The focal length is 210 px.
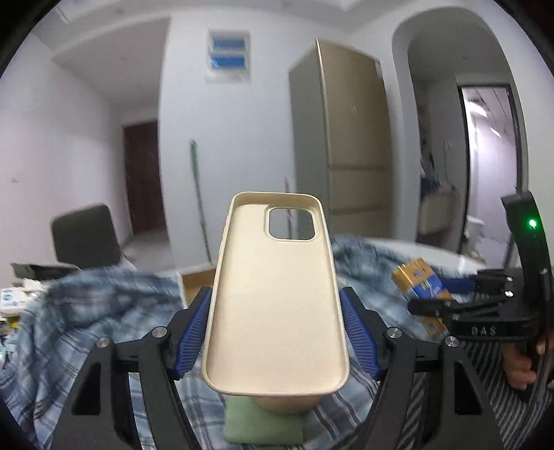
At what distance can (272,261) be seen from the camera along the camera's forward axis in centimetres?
13.4

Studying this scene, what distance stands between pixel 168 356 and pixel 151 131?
170.97 inches

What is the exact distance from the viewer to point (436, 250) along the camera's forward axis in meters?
0.508

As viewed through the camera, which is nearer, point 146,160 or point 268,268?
point 268,268

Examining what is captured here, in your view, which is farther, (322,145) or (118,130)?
(118,130)

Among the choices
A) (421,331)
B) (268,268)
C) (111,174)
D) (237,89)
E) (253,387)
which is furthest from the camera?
(111,174)

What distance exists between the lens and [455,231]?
74.71 inches

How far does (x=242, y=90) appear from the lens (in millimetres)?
1253

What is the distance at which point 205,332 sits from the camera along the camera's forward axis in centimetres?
9.6

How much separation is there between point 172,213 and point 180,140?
0.500 meters

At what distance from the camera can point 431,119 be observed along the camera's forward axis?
1878 mm

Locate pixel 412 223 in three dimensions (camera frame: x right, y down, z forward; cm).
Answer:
(115.6, -8.5, 154.5)

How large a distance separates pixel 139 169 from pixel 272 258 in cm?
424.5

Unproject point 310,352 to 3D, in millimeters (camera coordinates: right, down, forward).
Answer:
(17, 60, 95)

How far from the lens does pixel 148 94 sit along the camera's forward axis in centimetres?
243.1

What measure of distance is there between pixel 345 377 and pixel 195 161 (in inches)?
56.38

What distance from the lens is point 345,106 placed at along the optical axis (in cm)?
100.8

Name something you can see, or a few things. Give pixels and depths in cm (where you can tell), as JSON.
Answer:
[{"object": "tall cabinet", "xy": [346, 138], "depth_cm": 106.1}, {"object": "doorway", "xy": [491, 155]}, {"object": "dark chair", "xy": [86, 235]}, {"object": "beige soft phone case", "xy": [277, 294], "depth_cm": 11.8}]
